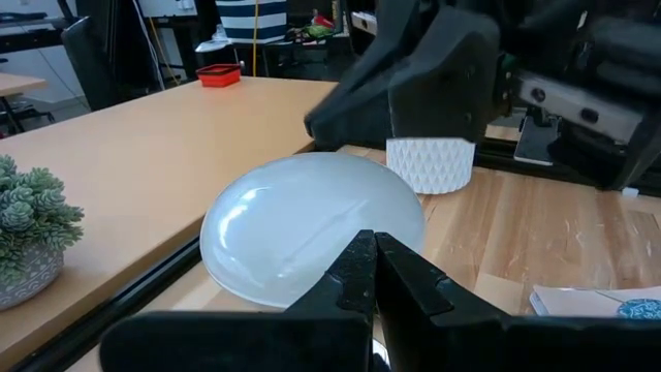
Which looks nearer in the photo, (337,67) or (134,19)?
(337,67)

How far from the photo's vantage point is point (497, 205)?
420mm

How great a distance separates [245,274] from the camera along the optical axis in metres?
0.141

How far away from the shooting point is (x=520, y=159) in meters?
0.474

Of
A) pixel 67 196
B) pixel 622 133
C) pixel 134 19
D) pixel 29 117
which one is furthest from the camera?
pixel 134 19

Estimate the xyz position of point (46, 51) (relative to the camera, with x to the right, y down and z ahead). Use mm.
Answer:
(-2402, -1160, 2778)

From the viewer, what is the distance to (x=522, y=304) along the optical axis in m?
0.290

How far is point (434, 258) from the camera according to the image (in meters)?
0.347

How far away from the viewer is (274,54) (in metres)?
2.304

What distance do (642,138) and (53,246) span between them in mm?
442

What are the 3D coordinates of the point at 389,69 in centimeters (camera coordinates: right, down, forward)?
(2.5, -5.3, 14.8)

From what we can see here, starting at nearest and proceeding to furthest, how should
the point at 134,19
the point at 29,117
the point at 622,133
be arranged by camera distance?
1. the point at 622,133
2. the point at 29,117
3. the point at 134,19

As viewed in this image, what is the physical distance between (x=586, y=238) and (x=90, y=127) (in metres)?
1.020

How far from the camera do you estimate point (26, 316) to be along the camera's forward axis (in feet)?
1.046

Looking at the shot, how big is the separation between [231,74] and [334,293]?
3.903 feet

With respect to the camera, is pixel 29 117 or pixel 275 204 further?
pixel 29 117

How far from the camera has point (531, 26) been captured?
134 millimetres

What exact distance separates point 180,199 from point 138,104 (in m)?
0.663

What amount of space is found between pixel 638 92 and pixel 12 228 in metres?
0.428

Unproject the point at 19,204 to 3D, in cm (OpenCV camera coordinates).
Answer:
(-27.1, 1.2, 28.5)

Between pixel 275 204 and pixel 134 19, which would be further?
pixel 134 19

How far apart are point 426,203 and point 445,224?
4.8 centimetres

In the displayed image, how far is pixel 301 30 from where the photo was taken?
7.372 feet
